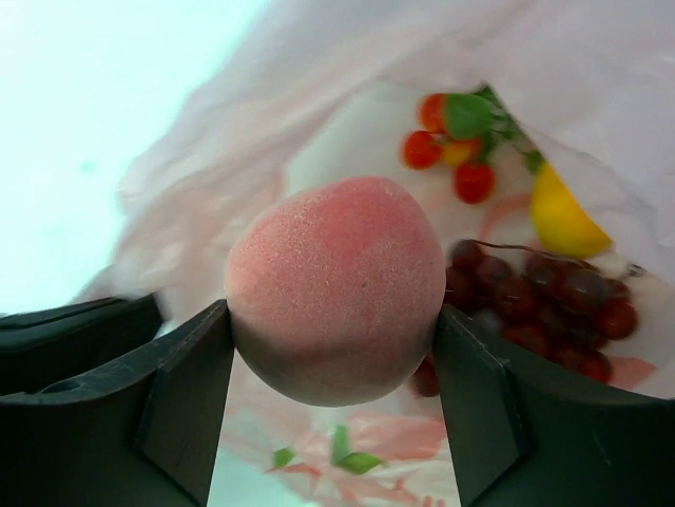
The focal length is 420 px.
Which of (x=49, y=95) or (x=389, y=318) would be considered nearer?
(x=389, y=318)

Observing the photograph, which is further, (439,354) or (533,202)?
(533,202)

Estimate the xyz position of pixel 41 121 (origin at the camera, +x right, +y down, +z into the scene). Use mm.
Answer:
(-338, -150, 475)

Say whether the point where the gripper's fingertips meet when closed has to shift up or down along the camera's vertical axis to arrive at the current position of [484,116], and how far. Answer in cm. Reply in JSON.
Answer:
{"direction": "up", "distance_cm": 9.9}

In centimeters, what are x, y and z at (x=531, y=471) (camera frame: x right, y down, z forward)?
(3.5, 3.9, 7.3)

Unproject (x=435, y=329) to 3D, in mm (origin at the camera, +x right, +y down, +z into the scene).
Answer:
(33, 25, 136)

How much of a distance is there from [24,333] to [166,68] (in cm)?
29.2

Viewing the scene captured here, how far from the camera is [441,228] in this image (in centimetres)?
26.6

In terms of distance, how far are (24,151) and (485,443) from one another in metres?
0.584

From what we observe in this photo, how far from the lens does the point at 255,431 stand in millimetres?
335

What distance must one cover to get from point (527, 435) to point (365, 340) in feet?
0.174

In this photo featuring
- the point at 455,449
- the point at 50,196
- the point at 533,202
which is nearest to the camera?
the point at 455,449

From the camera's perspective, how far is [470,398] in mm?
105

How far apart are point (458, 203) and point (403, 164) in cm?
4.6

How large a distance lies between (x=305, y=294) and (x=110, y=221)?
0.368 meters

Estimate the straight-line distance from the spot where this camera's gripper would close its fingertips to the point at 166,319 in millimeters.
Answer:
135

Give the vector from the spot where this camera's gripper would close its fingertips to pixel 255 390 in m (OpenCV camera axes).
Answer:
(-0.062, 0.089, 0.181)

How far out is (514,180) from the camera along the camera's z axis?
0.246 metres

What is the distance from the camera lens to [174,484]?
9.2 centimetres

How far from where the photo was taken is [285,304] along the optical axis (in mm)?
121

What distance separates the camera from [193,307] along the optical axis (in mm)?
249

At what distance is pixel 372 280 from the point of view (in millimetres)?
120

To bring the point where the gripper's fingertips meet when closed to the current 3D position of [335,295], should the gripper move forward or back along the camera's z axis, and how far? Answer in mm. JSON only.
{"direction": "back", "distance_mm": 30}

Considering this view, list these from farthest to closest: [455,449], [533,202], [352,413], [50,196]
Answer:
[50,196] > [352,413] > [533,202] > [455,449]

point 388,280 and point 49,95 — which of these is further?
point 49,95

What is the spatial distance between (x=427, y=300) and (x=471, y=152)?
0.512 ft

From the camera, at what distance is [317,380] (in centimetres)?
12.3
